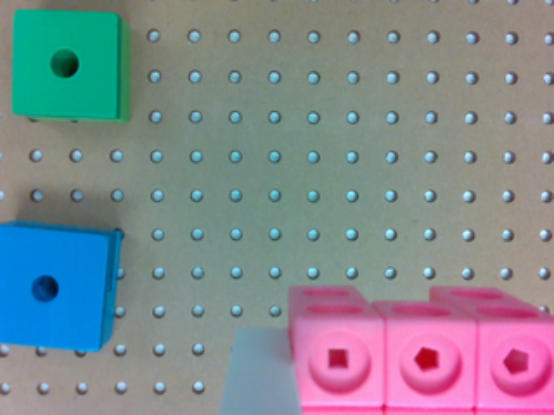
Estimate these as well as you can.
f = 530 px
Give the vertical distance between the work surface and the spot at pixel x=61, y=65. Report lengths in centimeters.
1.9 centimeters
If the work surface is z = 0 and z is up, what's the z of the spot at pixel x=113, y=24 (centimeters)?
3.1 centimeters
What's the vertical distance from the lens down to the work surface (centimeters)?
34.5 centimeters
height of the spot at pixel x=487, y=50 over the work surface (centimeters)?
0.0 centimeters
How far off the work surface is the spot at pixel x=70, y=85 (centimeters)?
3.1 centimeters
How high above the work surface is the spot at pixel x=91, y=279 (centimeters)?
2.9 centimeters
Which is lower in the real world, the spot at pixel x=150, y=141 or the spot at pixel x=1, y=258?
The spot at pixel x=150, y=141
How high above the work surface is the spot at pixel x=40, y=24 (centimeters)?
3.0 centimeters
